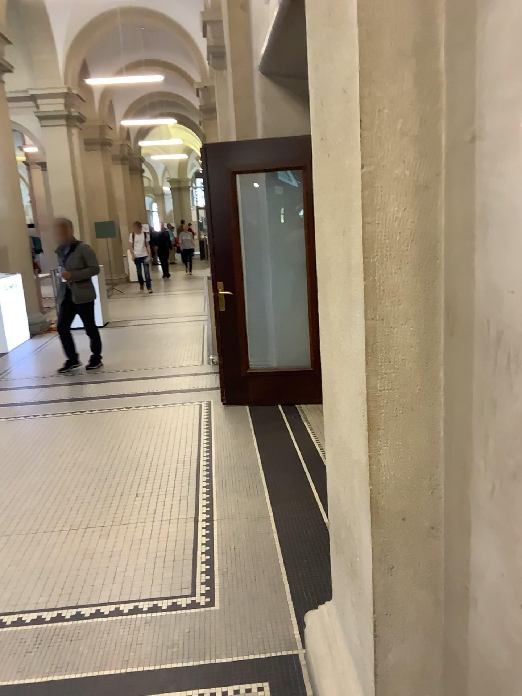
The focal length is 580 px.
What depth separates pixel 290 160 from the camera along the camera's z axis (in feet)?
14.8

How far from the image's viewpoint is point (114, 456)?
403cm

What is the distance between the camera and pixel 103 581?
2604 millimetres

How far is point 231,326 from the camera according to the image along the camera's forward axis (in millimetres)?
4891

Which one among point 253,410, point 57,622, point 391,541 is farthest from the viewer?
point 253,410

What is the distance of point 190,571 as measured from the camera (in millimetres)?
2652

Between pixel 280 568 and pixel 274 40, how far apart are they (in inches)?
125

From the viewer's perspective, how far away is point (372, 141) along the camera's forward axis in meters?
1.17

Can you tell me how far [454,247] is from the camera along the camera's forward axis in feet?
3.79

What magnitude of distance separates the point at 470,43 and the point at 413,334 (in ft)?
1.86

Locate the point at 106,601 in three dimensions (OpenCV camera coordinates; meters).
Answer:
(-0.67, 1.09, 2.47)

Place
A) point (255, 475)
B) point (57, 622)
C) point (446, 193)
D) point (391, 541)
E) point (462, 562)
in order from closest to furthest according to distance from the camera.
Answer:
point (446, 193) < point (462, 562) < point (391, 541) < point (57, 622) < point (255, 475)

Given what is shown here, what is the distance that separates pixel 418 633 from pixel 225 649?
3.31 feet

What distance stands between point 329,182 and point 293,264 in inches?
133

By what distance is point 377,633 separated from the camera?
1.41m

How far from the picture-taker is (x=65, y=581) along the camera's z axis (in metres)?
2.62

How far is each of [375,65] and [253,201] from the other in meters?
3.84

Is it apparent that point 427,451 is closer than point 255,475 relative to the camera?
Yes

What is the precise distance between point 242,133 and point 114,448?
2758 mm

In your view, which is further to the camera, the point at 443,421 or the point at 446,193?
the point at 443,421

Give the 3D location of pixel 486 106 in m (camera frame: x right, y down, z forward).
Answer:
(0.38, -0.40, 0.97)

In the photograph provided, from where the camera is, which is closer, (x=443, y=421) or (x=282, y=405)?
(x=443, y=421)

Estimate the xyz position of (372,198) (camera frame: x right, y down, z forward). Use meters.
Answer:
(0.23, -0.30, 1.20)
